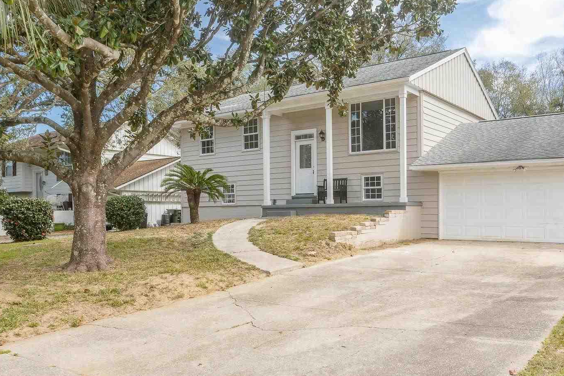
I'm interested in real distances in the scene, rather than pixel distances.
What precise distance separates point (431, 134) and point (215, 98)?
8.35 meters

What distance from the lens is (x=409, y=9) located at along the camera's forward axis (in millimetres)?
10119

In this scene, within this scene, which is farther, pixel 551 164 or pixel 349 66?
pixel 551 164

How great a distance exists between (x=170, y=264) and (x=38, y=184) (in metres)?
27.8

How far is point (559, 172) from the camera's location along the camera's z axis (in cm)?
1225

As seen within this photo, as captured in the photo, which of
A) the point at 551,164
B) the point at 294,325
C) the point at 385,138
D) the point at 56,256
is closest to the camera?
the point at 294,325

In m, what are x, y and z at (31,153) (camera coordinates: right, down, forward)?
(-4.29, -0.59, 8.36)

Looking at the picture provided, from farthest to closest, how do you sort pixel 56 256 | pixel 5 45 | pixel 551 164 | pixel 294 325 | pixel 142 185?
pixel 142 185 > pixel 551 164 > pixel 56 256 > pixel 5 45 > pixel 294 325

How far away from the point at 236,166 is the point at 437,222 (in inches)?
313

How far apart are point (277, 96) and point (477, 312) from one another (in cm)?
613

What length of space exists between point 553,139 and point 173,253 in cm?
1060

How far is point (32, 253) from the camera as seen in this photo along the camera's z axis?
11054 mm

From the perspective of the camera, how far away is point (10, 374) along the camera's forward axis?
3.85 meters

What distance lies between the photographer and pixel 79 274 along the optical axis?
7.79 metres

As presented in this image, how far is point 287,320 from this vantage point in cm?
535

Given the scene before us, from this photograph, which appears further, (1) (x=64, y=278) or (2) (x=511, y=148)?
(2) (x=511, y=148)

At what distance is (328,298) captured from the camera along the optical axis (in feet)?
21.0

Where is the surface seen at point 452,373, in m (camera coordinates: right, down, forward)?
(1.29, 1.40, 3.54)

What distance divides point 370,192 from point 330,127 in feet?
8.03

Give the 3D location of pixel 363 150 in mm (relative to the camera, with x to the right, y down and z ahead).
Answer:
(2591, -1170, 15258)

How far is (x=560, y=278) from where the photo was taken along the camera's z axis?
7364 millimetres

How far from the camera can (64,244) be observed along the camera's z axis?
12786 mm

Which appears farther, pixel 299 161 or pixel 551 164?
pixel 299 161
